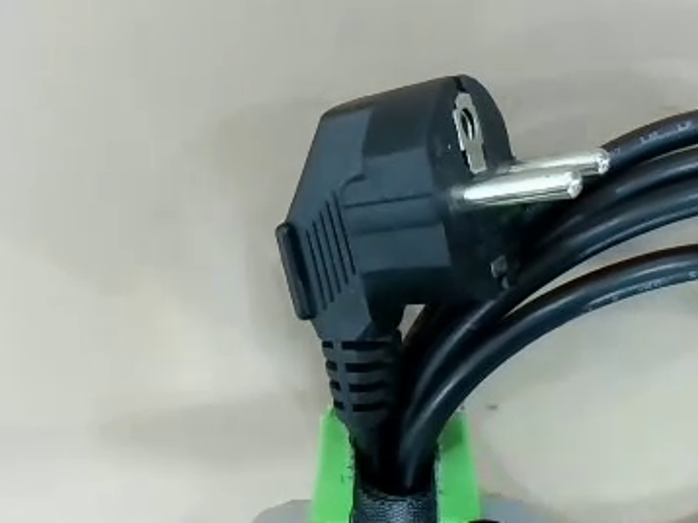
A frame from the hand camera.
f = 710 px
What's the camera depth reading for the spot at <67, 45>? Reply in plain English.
That's 13.9 centimetres.

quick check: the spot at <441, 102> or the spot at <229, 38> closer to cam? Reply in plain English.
The spot at <441, 102> is closest.

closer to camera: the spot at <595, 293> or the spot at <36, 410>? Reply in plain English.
The spot at <595, 293>, by the look of it.

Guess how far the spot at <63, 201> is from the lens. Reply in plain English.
The spot at <63, 201> sits about 15.2 centimetres away.

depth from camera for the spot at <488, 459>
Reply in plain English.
17.3 centimetres from the camera.

